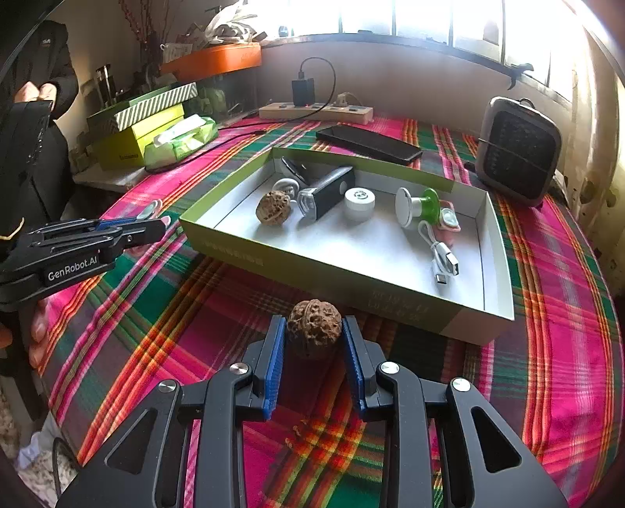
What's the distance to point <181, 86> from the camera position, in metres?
The range from the camera to point <181, 86> is 0.362 m.
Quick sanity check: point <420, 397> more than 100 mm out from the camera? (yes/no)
no
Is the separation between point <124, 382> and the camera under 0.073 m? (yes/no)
no
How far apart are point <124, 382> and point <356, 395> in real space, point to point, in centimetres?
The Euclidean distance from point <124, 382> to point <356, 395> measures 15.8 cm.
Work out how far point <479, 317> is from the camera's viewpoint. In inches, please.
The camera sees point <479, 317> at a depth of 4.1 in.
